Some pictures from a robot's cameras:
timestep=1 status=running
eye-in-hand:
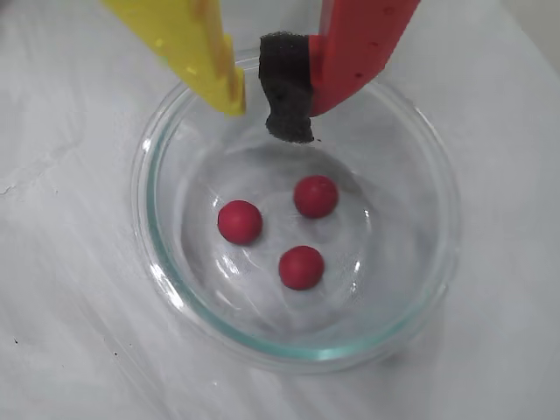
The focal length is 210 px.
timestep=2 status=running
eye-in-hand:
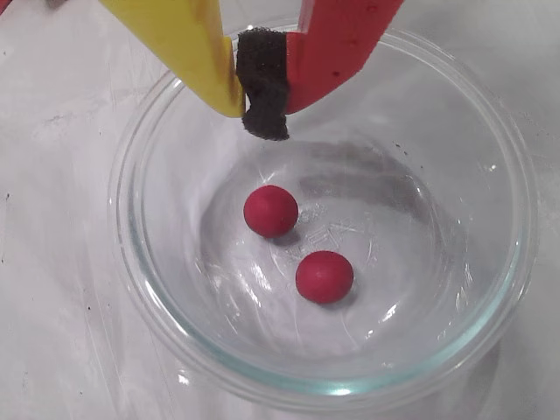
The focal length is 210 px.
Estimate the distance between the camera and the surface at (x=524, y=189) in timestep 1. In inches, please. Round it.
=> Around 5 inches
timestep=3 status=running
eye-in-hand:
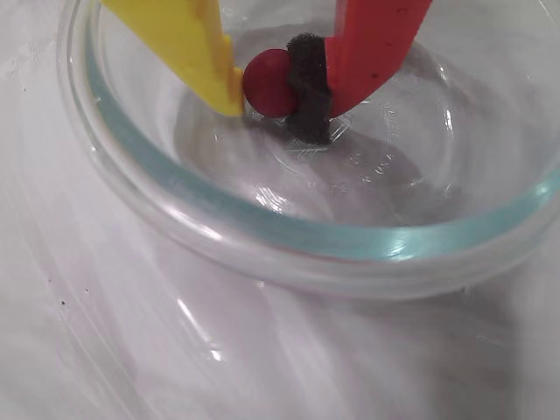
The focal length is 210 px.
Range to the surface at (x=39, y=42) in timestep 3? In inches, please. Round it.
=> Around 5 inches
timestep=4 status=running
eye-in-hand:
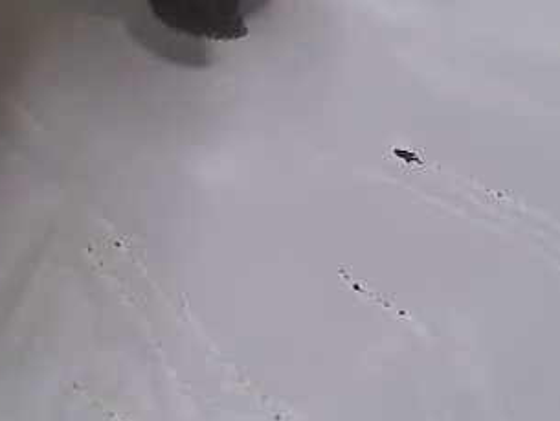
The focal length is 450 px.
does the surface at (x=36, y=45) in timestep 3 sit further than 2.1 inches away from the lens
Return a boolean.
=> True
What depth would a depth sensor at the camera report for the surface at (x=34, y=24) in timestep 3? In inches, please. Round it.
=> Around 5 inches
